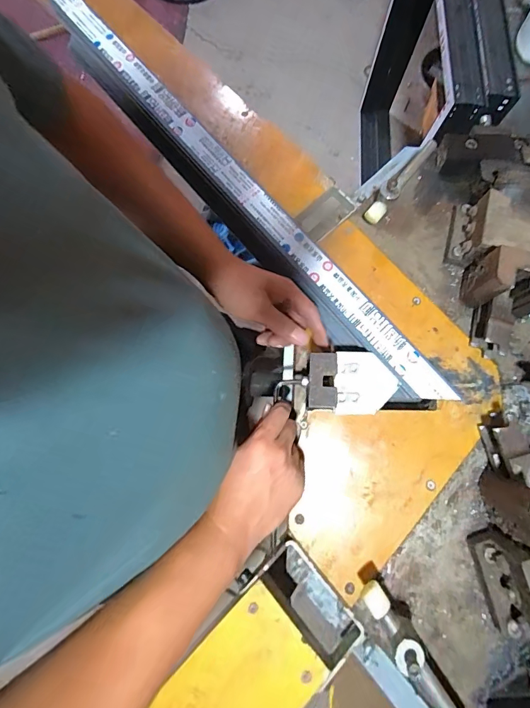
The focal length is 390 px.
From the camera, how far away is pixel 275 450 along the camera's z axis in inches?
17.33

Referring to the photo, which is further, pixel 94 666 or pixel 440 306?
pixel 440 306

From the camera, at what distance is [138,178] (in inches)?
15.62

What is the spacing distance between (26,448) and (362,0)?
98.69 inches

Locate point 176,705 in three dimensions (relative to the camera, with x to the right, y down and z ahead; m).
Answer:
(-0.077, 0.343, 0.526)

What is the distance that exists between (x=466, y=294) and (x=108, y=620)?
0.48m

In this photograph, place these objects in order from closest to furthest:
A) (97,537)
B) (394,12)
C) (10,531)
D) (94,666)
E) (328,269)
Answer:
(10,531)
(97,537)
(94,666)
(328,269)
(394,12)

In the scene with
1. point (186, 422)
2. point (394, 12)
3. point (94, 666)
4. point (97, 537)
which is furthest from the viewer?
point (394, 12)

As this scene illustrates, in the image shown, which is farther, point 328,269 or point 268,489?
point 328,269

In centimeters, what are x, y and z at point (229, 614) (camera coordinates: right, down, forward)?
(-2.5, 26.9, 52.5)

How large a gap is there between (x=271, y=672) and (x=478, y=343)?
1.433 ft

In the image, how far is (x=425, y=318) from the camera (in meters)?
0.52

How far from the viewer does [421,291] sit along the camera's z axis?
1.731 ft

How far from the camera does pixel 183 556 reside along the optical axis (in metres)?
0.39

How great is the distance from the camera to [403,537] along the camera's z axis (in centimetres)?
50.6

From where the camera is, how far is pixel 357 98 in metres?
1.55

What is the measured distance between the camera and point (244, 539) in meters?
0.42

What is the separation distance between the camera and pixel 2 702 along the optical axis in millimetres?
331

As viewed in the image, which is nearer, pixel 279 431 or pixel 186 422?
pixel 186 422

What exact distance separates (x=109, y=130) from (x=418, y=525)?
0.56 meters

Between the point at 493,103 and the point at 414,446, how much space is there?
2.143ft

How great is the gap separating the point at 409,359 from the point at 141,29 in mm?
728

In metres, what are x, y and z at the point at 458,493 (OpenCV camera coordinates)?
(0.246, 0.161, 0.500)
